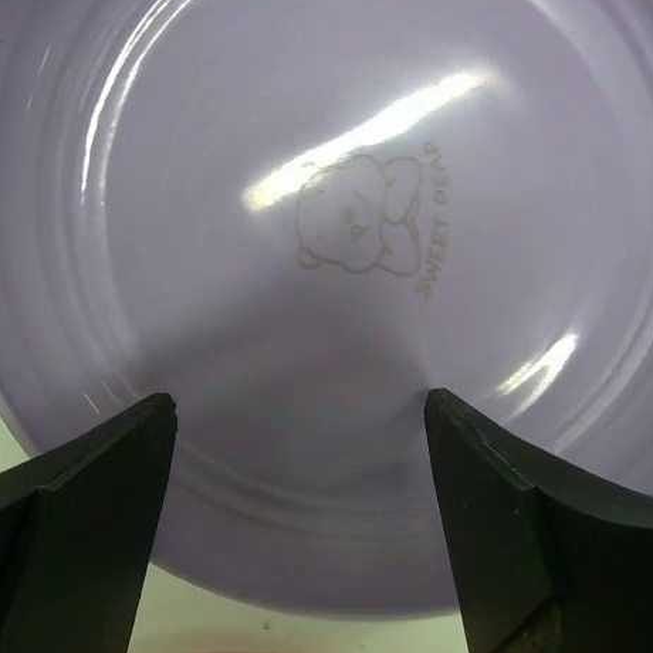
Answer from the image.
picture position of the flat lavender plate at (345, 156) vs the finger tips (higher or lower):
Higher.
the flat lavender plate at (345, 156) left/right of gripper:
Right.
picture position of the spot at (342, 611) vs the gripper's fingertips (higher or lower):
Lower.
